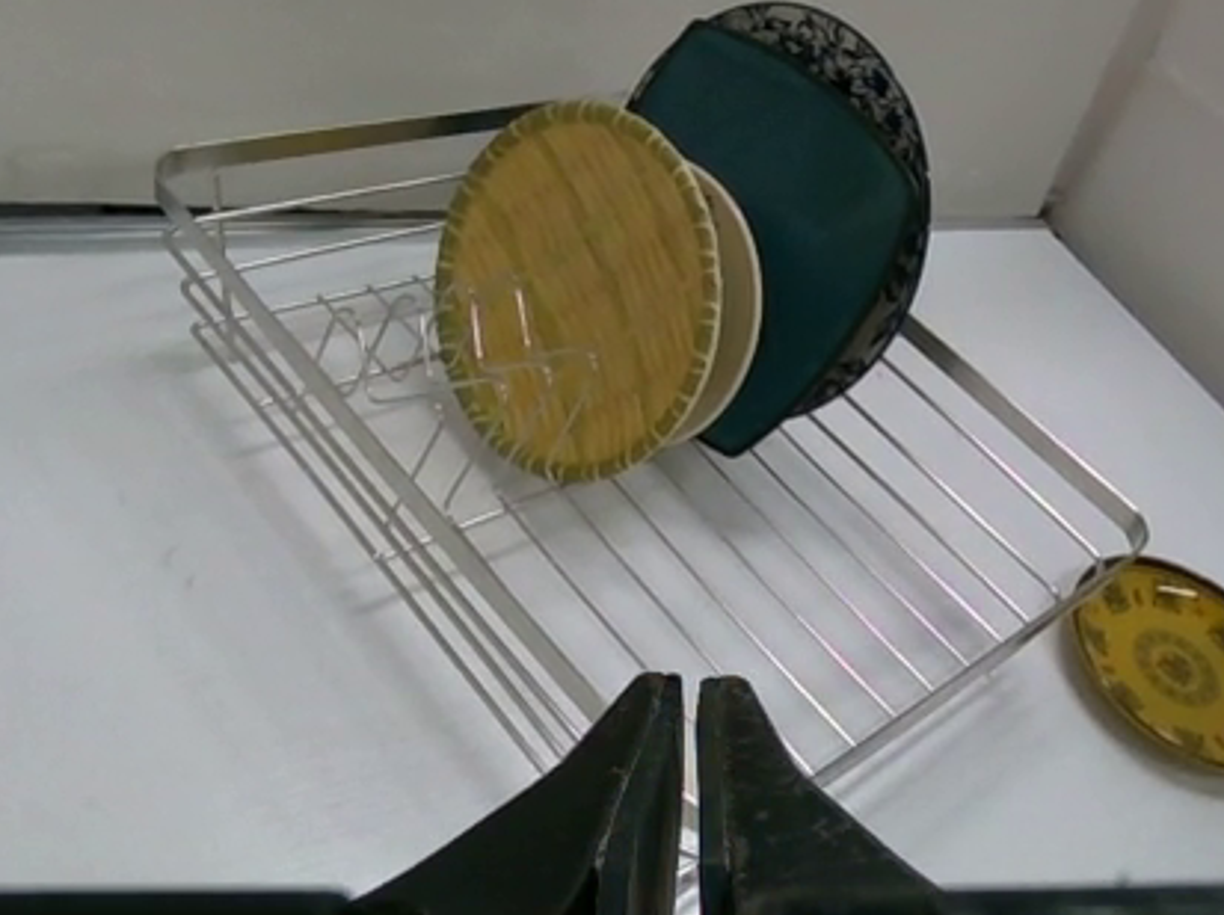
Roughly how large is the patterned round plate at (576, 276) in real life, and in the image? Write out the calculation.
True span ≈ 17.3 cm
Opposite edges: (577, 102), (577, 478)
Span in pixels = 478 - 102 = 376 px
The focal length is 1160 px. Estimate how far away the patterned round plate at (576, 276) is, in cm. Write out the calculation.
Depth = focal length * true span / span in pixels = 1160 * 17.3 / 376 = 53.4 cm
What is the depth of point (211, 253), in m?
0.49
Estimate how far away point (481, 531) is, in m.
0.56
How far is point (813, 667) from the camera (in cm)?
57.7
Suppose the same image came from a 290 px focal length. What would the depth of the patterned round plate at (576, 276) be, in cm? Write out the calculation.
Depth = focal length * true span / span in pixels = 290 * 17.3 / 376 = 13.3 cm
